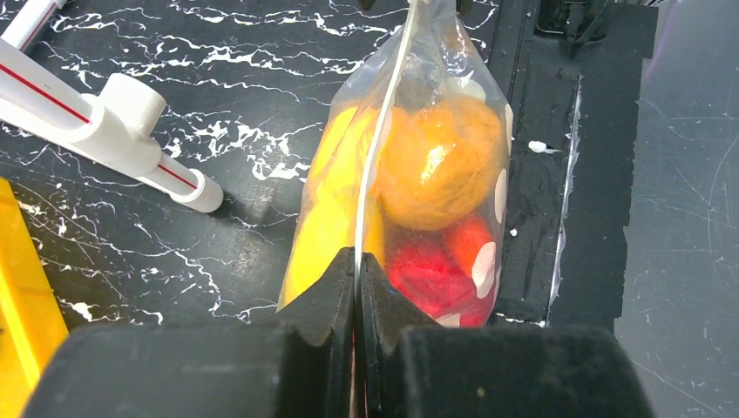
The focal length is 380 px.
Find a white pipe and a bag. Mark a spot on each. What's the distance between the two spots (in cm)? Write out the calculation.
White pipe: at (31, 87), depth: about 19.3 cm
Bag: at (406, 183), depth: about 17.2 cm
Gap in the image plane: about 19.8 cm
Depth gap = 19.3 - 17.2 = 2.1 cm
Straight-line distance = sqrt(gap in the image plane^2 + depth gap^2) = sqrt(19.8^2 + 2.1^2) = 19.9 cm
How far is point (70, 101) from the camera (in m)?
0.213
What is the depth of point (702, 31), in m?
0.374
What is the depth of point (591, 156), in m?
0.354
